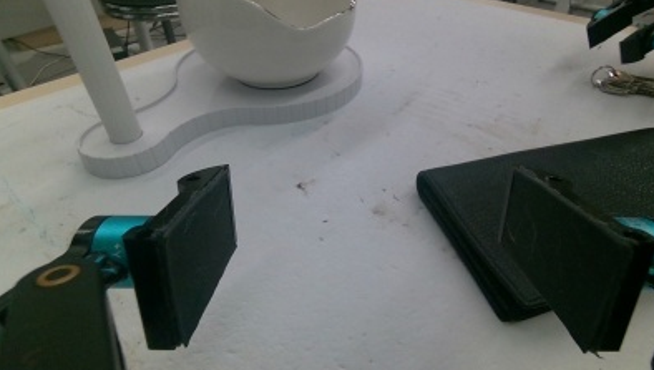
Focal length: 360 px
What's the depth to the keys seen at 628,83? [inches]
The keys seen at 628,83 sits about 12.9 inches away.
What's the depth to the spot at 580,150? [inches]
The spot at 580,150 sits about 9.0 inches away.
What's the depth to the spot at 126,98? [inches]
The spot at 126,98 sits about 9.0 inches away.
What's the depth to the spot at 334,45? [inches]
The spot at 334,45 sits about 10.8 inches away.
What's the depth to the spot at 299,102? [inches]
The spot at 299,102 sits about 11.1 inches away.
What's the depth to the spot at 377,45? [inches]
The spot at 377,45 sits about 16.2 inches away.
